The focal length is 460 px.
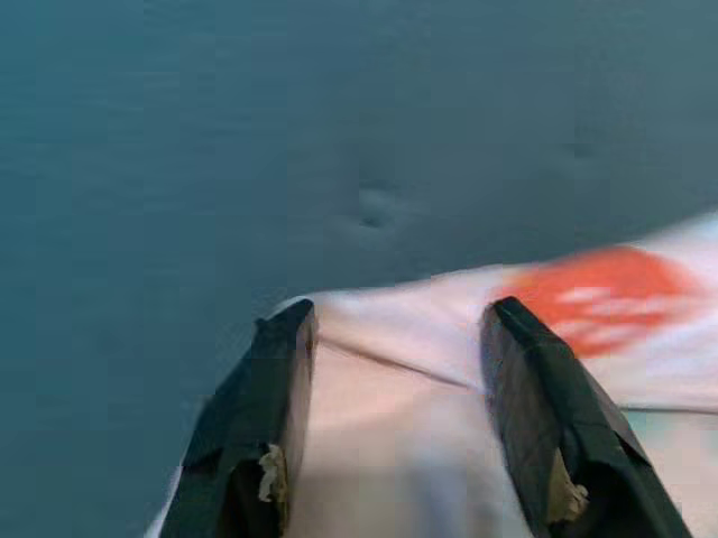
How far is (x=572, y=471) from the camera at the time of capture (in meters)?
0.065

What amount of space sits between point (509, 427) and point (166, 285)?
14.7cm

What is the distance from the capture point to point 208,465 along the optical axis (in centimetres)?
6.5

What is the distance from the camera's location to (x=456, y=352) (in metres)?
0.106

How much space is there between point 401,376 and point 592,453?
0.167 ft

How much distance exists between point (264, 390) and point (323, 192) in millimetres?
147

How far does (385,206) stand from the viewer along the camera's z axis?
22.9cm

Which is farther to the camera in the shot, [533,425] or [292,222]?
[292,222]

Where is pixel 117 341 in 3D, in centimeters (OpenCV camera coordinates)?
(-9.7, 3.1, 18.1)

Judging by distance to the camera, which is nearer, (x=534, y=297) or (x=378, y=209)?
(x=534, y=297)

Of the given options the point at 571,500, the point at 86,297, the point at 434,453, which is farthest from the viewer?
the point at 86,297

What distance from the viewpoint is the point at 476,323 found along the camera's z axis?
0.110 meters

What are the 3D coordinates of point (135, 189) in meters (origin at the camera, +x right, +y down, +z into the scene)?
(-0.085, -0.028, 0.173)

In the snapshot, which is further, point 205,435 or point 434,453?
point 434,453

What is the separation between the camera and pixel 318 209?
0.210 m

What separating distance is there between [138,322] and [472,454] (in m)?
0.144

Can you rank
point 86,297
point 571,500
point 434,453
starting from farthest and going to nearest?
point 86,297
point 434,453
point 571,500

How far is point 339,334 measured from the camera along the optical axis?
0.378 ft

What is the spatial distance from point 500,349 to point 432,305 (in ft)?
0.089

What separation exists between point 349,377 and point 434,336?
0.023m

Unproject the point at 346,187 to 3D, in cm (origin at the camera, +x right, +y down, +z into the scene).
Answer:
(-0.6, -3.6, 21.7)

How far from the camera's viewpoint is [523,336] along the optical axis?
0.276 ft

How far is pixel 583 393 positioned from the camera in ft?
0.235
